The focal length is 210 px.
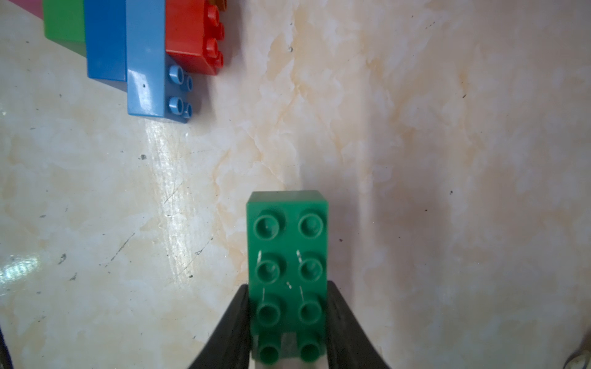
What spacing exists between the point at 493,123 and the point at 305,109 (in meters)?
0.161

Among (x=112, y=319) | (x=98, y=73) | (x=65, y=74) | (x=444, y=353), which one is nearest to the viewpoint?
(x=98, y=73)

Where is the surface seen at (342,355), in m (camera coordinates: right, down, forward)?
(0.017, 0.053, 0.066)

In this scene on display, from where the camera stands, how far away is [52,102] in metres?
0.133

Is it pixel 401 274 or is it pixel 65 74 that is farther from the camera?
pixel 401 274

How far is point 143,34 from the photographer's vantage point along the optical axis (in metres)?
0.107

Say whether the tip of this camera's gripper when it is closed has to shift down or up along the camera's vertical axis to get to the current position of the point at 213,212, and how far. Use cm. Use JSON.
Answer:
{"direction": "up", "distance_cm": 2.7}

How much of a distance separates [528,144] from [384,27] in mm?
161

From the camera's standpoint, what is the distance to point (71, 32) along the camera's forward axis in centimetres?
10.4

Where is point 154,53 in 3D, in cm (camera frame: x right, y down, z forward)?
(-7.1, -6.2, 10.9)

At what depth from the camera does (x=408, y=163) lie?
168 millimetres

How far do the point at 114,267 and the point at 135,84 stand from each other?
4.80 inches

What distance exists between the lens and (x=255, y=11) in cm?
14.1

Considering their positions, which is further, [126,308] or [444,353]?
[444,353]

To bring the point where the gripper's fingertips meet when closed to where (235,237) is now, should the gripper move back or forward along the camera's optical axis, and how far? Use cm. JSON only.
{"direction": "forward", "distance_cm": 6.2}

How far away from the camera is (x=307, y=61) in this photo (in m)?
0.149

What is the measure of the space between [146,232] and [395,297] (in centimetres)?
20.8

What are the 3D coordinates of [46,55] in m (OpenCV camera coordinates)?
(-0.153, -0.072, 0.130)

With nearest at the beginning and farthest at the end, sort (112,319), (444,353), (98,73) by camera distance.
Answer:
(98,73), (112,319), (444,353)

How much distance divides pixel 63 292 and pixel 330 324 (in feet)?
0.622

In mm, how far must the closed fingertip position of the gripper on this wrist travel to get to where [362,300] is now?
114

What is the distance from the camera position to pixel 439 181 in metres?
0.174

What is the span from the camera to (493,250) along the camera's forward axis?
0.189 meters

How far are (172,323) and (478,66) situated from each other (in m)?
0.306

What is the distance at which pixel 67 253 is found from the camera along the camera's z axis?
0.474 ft

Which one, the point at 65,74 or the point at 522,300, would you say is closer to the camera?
the point at 65,74

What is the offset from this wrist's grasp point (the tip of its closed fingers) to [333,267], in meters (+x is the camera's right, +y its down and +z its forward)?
(0.036, 0.017, 0.075)
